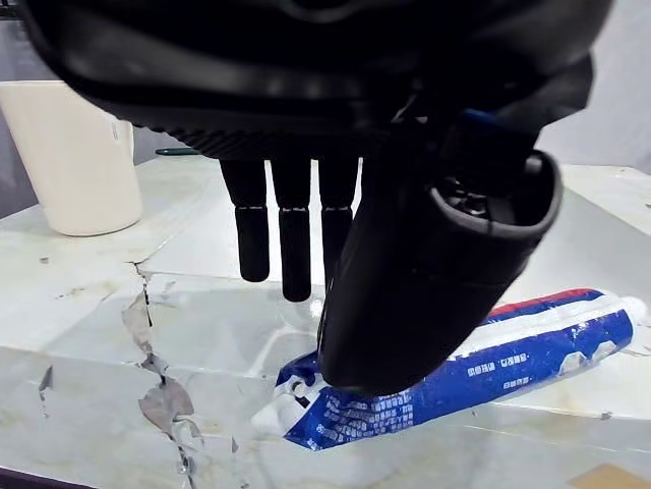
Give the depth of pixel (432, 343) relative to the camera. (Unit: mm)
From where the picture was taken, pixel (432, 343) is about 62 mm away.
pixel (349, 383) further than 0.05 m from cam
yep
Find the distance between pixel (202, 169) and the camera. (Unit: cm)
Pixel (202, 169) appears at a camera distance of 46.6 cm.
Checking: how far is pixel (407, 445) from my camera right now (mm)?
Measured from the camera, pixel (407, 445) is 146 mm away.
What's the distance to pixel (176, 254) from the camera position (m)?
In this image, the depth of pixel (176, 254) is roughly 0.236 m.
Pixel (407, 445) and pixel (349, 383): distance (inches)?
Straight-line distance, pixel (407, 445) to pixel (349, 383): 3.8 in.
